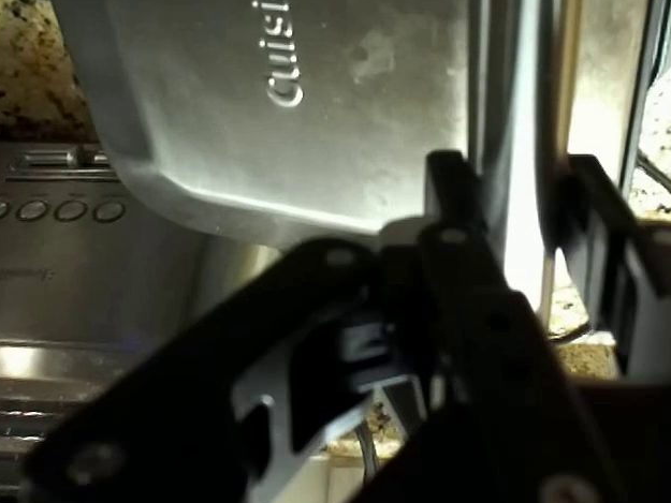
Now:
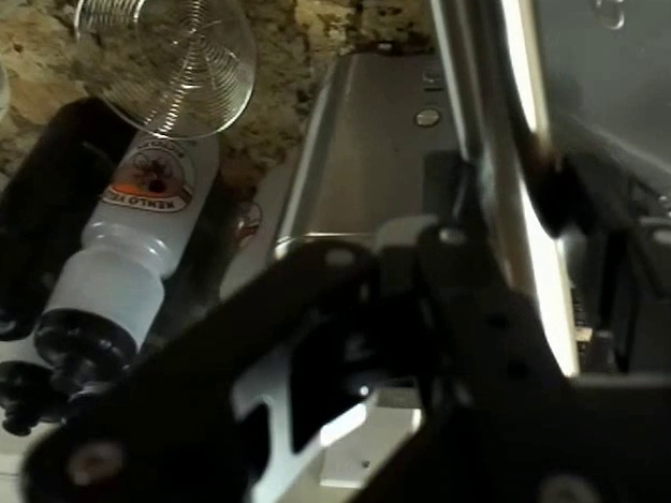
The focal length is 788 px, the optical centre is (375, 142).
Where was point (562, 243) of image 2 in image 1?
moved
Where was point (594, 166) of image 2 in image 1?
on the gripper
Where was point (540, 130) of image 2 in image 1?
moved
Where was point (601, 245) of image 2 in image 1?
on the gripper
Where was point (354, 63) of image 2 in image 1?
out of view
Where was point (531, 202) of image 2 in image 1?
moved
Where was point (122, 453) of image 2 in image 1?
on the gripper
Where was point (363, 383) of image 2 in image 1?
on the gripper
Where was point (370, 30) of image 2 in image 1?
out of view
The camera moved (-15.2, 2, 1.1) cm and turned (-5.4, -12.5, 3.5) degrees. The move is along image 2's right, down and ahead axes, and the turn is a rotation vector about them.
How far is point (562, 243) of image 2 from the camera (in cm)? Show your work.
Same point in image 1: it moved, so can't triangulate
Depth ≈ 15.6 cm
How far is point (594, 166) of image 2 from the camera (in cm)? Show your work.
Same point in image 1: it moves with the camera, so can't triangulate
Depth ≈ 15.7 cm
